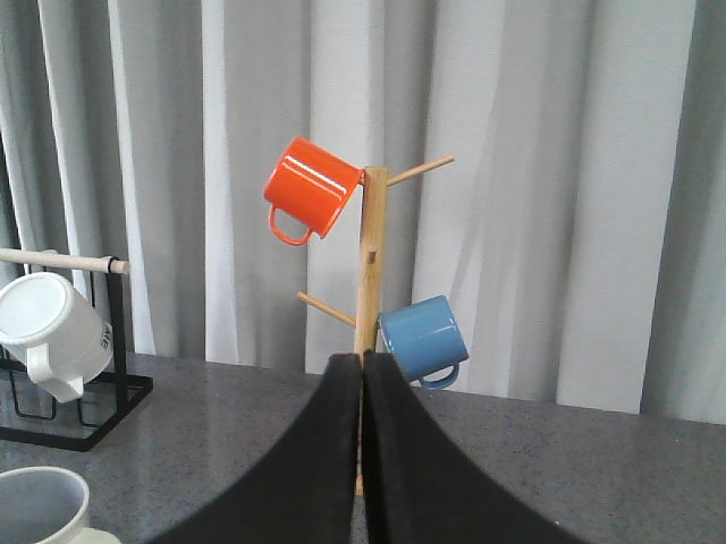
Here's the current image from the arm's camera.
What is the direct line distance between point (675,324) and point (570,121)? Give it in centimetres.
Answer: Estimated: 26.5 centimetres.
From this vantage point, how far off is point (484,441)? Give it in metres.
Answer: The depth is 0.605 metres.
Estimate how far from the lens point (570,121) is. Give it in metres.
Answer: Estimated at 0.613 metres.
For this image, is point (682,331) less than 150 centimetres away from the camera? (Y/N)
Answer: Y
